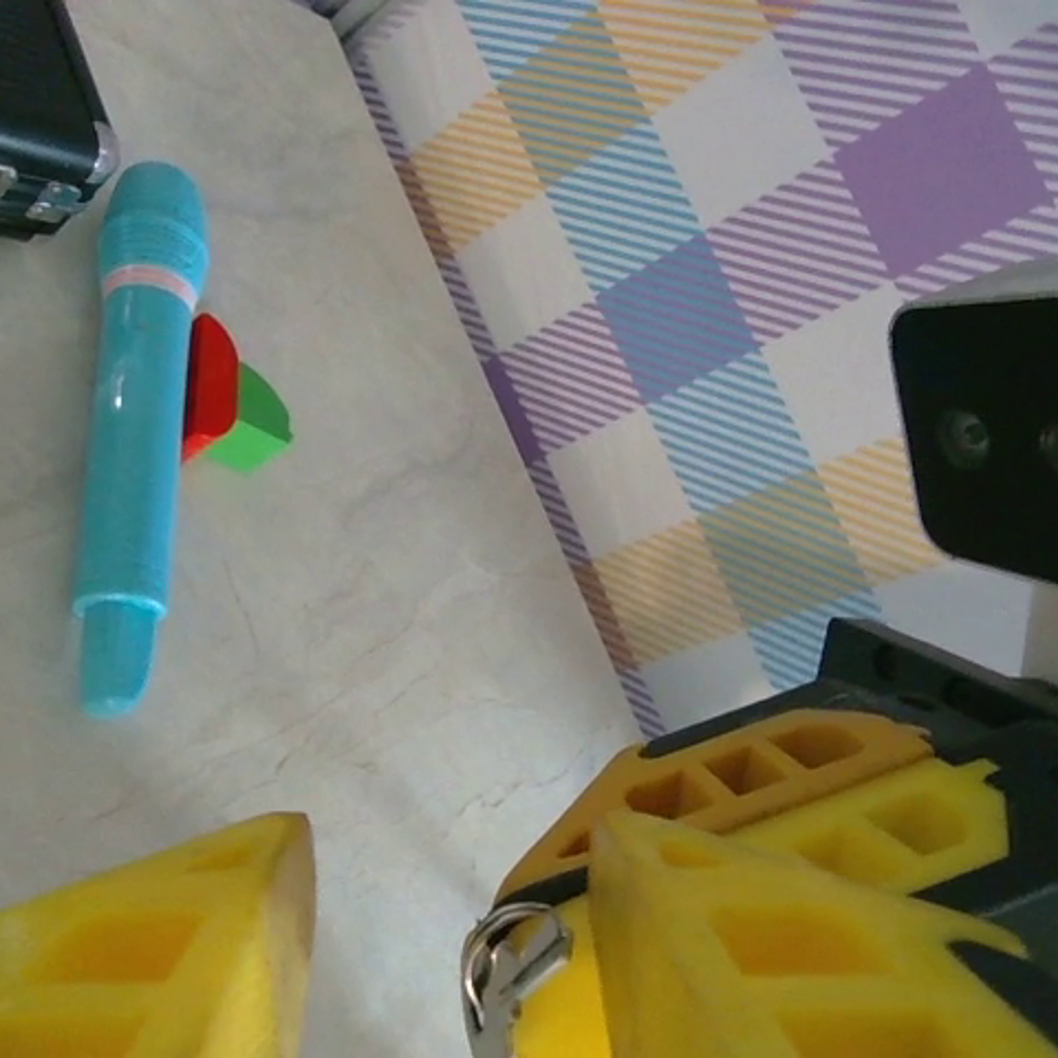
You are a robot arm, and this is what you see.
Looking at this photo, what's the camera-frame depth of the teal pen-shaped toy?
approx. 13.6 inches

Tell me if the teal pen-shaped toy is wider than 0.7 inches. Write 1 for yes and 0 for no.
1

